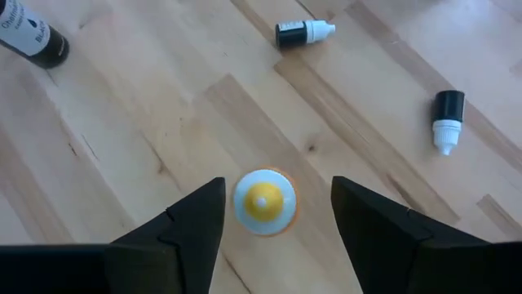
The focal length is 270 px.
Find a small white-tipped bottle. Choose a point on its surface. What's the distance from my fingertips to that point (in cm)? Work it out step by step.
Where the fingertips would meet: at (285, 191), depth ≈ 10.9 cm
Small white-tipped bottle: at (449, 98), depth ≈ 19.5 cm
Forward = object depth - fingertip depth = 19.5 - 10.9 = 8.6 cm
Right of the fingertips ≈ 13.0 cm
Down from the fingertips ≈ -5.4 cm
Straight-line distance = √(forward² + right² + down²) = √(8.6² + 13.0² + (-5.4)²) = 16.5 cm
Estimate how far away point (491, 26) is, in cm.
22.0
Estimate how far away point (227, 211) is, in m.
0.20
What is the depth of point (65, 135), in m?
0.22
